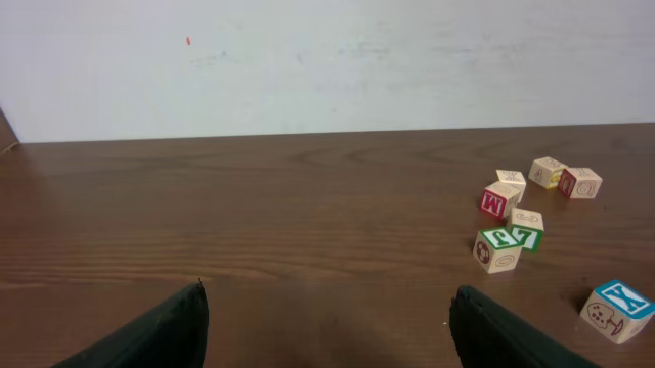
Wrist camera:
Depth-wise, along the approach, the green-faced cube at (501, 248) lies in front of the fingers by 17.5 cm.
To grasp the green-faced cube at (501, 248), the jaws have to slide right.
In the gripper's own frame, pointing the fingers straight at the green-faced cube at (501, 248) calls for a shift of 15.8 cm right and 11.4 cm down.
